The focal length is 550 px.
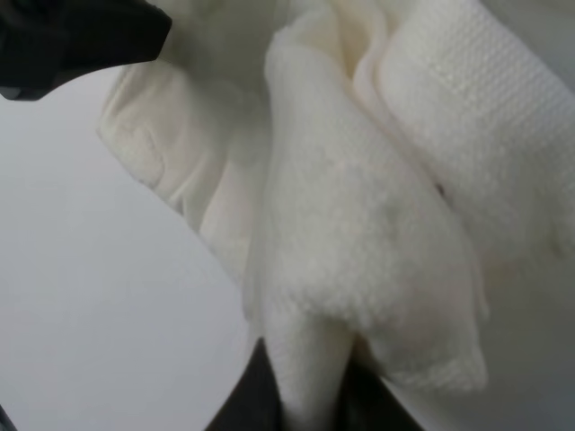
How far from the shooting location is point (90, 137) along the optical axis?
0.288 meters

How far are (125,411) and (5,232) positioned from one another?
0.143m

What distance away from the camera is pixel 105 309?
29.8 centimetres

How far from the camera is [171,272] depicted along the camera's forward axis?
26.3cm

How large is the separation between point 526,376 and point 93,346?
22.8 centimetres

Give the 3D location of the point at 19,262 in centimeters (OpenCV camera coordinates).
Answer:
(-16.9, 2.8, 34.5)

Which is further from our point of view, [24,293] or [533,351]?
[24,293]

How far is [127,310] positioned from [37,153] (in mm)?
110

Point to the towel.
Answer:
[359,225]

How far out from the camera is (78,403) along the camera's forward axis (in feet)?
1.063

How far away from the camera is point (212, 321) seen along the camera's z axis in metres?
0.250

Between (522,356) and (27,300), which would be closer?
(522,356)

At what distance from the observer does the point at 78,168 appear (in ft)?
0.978

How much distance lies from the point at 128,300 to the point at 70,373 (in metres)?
0.078

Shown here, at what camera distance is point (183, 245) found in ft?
0.838

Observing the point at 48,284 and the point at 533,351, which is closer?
the point at 533,351

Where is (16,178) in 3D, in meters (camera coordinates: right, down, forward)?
(-0.166, -0.024, 0.336)

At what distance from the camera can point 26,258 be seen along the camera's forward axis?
34.0cm
